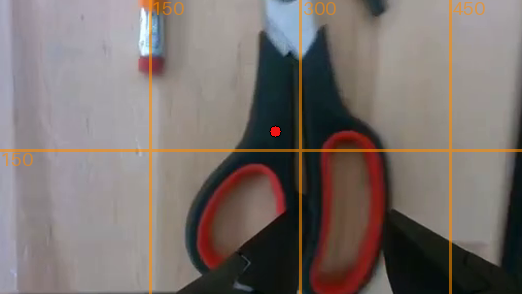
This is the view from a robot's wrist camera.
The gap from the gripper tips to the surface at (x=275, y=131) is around 39 mm.
